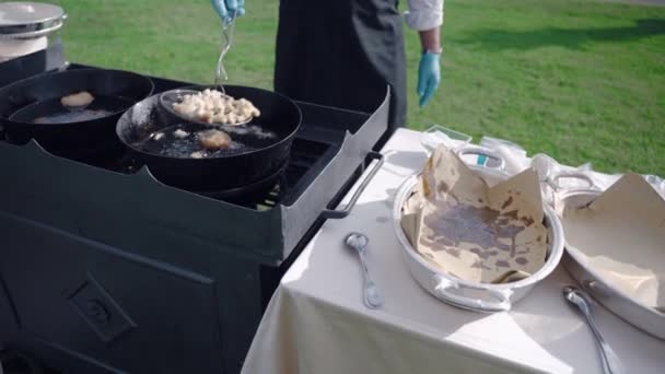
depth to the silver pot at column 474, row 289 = 1.2 m
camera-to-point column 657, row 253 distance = 1.4 m
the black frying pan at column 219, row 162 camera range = 1.5 m
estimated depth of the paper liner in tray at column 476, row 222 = 1.4 m
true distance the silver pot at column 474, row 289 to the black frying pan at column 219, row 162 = 0.6 m
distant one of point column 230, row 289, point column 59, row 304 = point column 59, row 304
